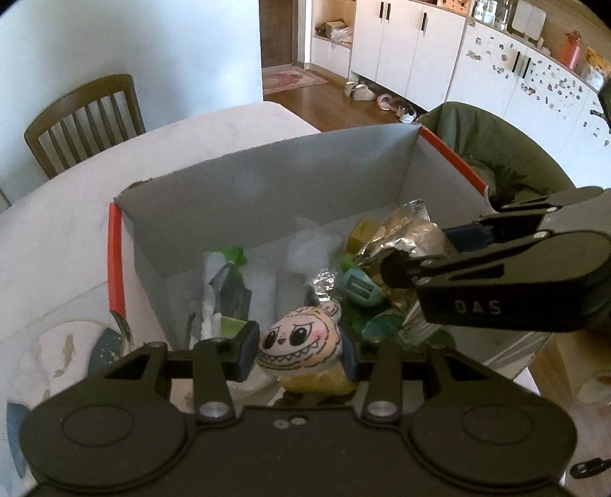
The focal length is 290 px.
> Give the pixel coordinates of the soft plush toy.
(x=296, y=340)
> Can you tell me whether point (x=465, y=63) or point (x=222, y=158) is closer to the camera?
point (x=222, y=158)
